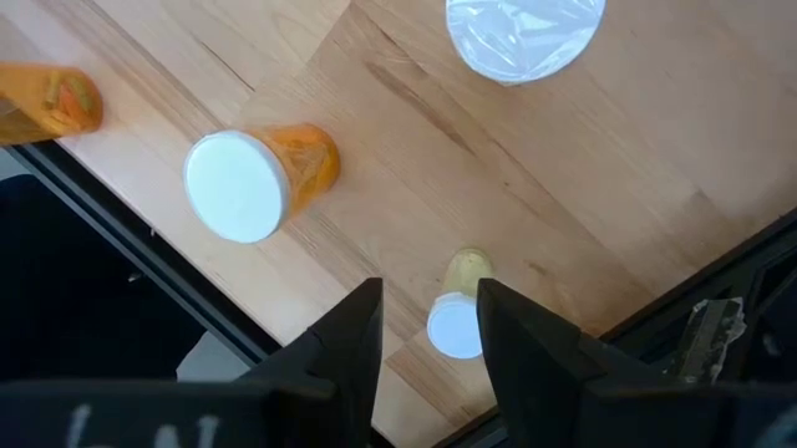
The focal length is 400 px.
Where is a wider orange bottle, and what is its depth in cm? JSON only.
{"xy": [51, 101], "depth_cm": 20.8}
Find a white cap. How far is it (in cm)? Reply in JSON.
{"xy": [233, 173], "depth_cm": 15.0}
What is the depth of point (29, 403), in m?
0.03
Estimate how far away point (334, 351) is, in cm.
6.5
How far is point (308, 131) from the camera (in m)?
0.19
